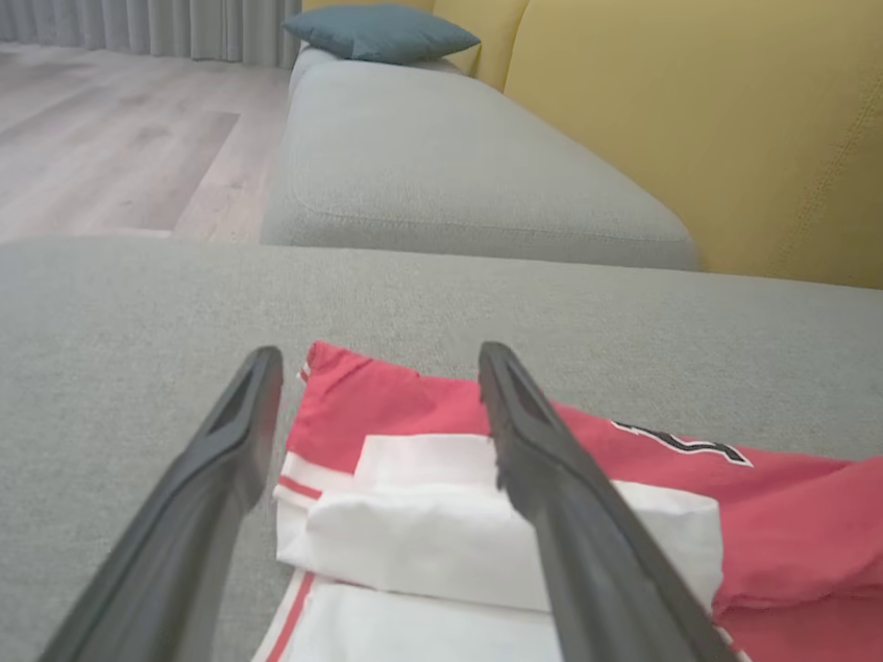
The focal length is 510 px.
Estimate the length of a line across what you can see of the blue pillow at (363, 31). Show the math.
Real size ≈ 64.7 cm
Edges: (285, 23), (480, 43)
Size in pixels = √((480 - 285)² + (43 - 23)²) = 196 px
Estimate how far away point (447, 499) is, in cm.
16.7
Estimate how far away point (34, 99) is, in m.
2.05
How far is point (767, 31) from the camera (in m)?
0.62
